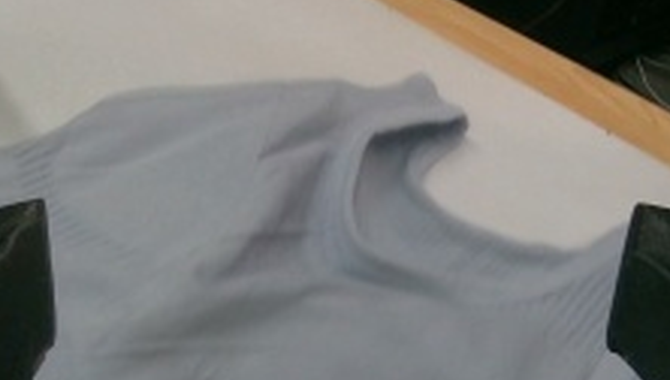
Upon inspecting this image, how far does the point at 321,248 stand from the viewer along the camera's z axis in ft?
0.944

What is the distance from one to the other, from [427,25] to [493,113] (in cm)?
16.1

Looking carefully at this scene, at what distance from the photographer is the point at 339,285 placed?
27.3cm

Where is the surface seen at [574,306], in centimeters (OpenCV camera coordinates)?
(10.3, 5.0, 29.6)

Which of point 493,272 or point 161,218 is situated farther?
point 493,272

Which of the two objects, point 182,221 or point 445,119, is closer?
point 182,221

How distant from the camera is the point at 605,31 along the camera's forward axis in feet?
5.682

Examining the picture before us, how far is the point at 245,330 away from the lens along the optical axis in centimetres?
24.3

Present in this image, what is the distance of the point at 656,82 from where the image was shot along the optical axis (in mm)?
1852

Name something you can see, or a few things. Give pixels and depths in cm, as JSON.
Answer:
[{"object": "cloth", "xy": [291, 336], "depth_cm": 24.8}]

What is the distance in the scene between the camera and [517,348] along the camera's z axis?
274 millimetres

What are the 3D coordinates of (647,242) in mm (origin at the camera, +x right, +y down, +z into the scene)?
(40, 7, 89)

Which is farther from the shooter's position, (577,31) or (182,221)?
(577,31)

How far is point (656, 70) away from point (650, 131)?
5.244 feet

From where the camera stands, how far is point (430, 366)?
0.842 feet

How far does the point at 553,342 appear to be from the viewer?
0.922 feet

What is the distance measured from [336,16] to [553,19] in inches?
48.57

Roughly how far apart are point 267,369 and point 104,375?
0.190 ft
